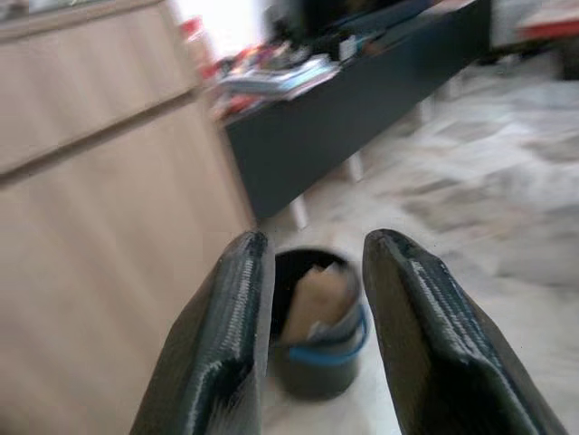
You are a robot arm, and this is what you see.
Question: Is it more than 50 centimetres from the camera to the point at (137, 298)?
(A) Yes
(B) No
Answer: A

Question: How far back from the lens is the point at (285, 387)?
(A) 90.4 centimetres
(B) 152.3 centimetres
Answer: A

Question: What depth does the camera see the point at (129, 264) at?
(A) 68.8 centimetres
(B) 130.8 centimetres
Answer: A

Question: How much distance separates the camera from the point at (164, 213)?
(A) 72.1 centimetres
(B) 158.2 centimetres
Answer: A

